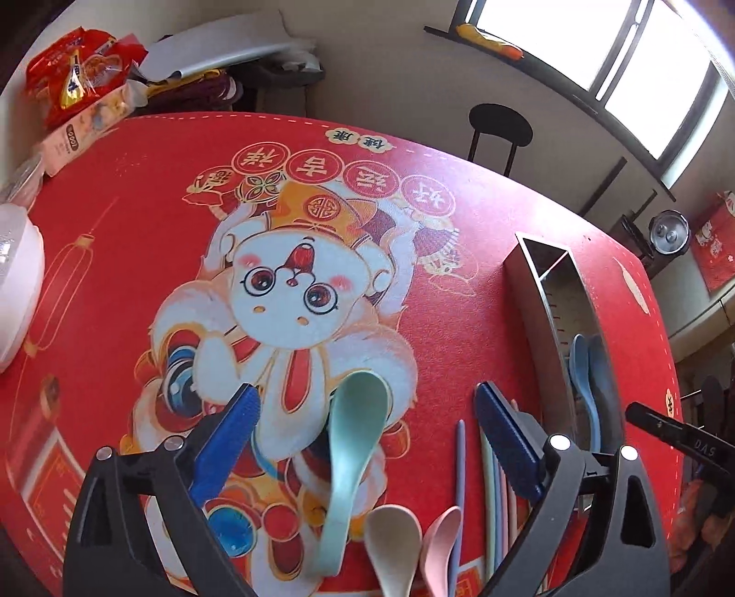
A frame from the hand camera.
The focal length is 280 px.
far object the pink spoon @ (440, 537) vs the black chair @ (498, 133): The black chair
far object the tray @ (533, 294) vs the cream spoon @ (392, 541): The tray
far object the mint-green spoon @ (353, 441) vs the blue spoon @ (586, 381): The blue spoon
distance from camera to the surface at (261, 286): 22.1 centimetres
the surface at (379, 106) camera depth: 91.4 centimetres
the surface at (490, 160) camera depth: 102.3 centimetres
